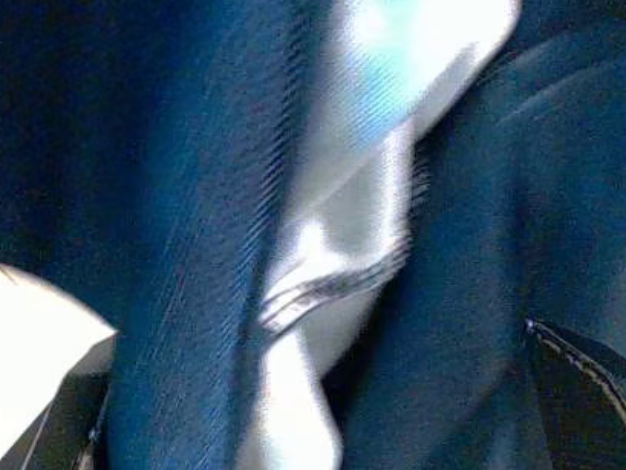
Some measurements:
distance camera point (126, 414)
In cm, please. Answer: 7.8cm
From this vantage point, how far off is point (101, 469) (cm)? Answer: 7.5cm
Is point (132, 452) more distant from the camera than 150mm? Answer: No
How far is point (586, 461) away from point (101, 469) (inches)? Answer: 2.7in
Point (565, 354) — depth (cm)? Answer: 9.8cm
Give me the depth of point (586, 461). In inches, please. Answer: 3.7in
